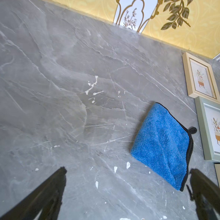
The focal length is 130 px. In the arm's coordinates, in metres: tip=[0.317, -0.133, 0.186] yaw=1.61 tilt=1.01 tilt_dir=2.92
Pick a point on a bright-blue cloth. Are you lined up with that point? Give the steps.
Bright-blue cloth: at (161, 145)
Going straight down, the gripper lands at: (89, 176)
Gap right in the picture ≈ 0.154 m
Gap up in the picture ≈ 0.061 m
Picture right, in the arm's axes = (cos(yaw), sin(yaw)) = (cos(1.61), sin(1.61)) = (-0.039, 0.999)
Picture up, in the arm's axes = (-sin(yaw), cos(yaw)) = (-0.999, -0.039)
Move = gap right × picture right + gap up × picture up = 0.154 × (-0.039, 0.999) + 0.061 × (-0.999, -0.039) = (-0.067, 0.151) m
Target = tip + move = (0.317, -0.133) + (-0.067, 0.151) = (0.250, 0.018) m
Distance to move = √((-0.067)² + 0.151²) = 0.165 m
Lined up (within 0.02 m)? 0.165 ≥ 0.02, so no
